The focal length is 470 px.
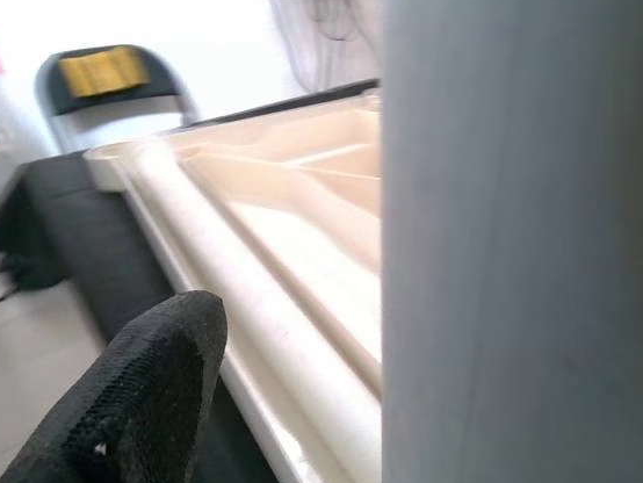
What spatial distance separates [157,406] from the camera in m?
0.07

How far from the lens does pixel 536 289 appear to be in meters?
0.06

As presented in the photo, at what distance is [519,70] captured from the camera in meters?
0.06

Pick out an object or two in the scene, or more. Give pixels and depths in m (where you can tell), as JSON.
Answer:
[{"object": "dark chair", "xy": [49, 88]}, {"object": "leg", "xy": [546, 257], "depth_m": 0.057}]

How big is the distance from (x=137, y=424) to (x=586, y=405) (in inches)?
2.36

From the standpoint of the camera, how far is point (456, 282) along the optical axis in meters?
0.07

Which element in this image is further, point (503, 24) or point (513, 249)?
point (503, 24)

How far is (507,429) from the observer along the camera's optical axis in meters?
0.07

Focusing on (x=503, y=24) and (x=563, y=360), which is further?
(x=503, y=24)

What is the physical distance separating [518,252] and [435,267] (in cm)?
1.5

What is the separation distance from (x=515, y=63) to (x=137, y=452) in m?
0.07

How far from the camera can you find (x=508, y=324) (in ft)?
0.21

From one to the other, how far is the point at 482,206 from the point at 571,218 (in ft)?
0.04

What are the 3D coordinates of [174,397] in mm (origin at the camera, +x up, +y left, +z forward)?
(-24, 22, 71)

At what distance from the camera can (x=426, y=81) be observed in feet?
0.26

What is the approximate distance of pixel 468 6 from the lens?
91 mm

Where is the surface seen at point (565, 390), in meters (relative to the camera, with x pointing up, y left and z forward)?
(-0.020, -0.033, 0.062)
